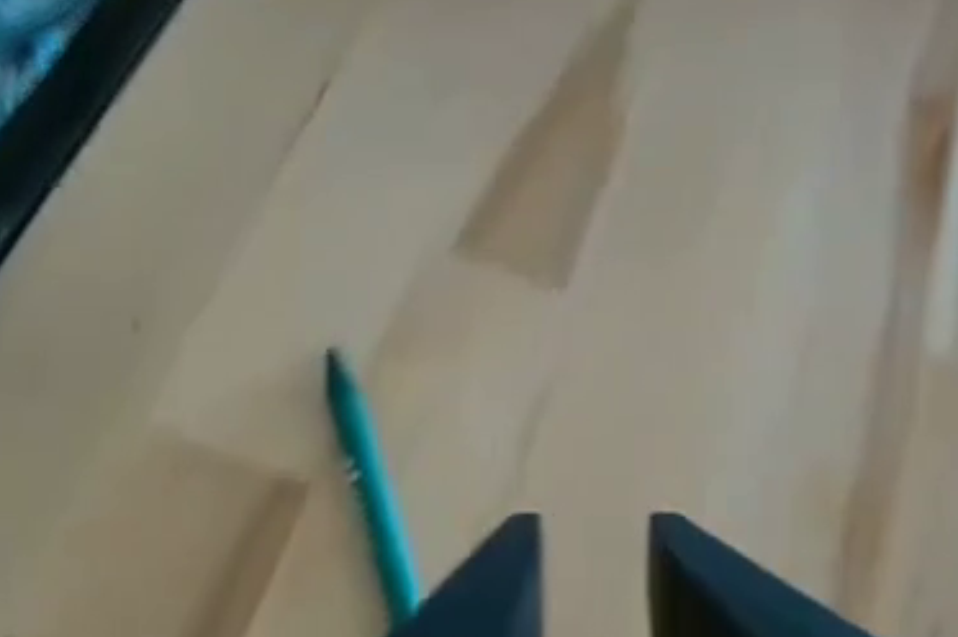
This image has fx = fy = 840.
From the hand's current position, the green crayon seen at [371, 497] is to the left.
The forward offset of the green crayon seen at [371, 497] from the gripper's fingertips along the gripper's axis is 7 cm.
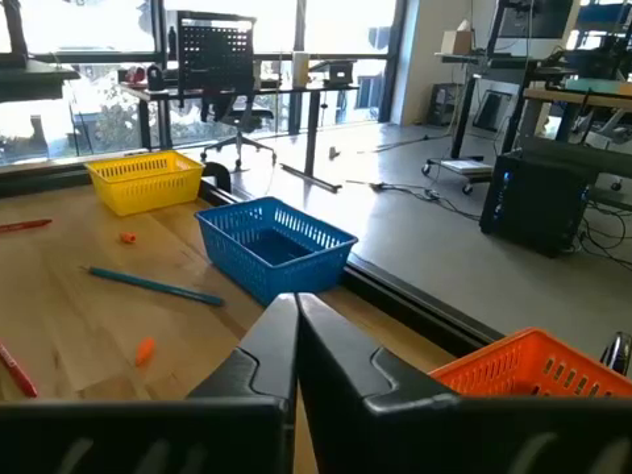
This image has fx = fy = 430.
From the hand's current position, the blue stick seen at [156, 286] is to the left.
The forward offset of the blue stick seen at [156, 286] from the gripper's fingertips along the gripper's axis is 29 cm.
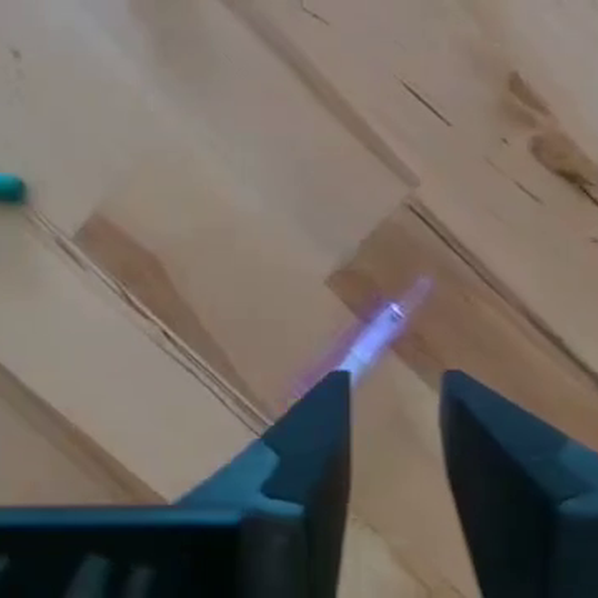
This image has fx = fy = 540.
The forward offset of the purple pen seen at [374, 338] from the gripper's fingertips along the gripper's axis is 6 cm.
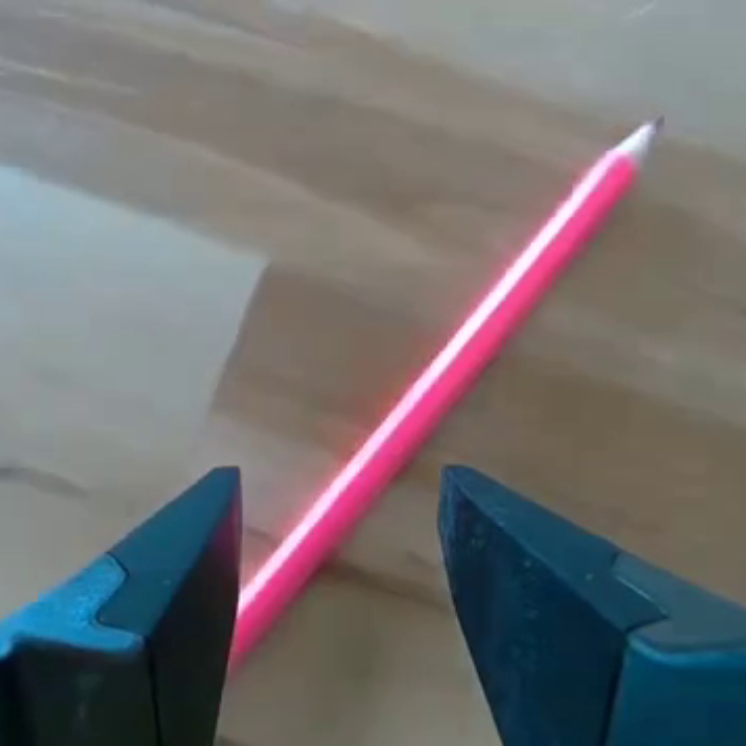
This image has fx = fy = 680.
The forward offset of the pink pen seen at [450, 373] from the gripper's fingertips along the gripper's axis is 3 cm.
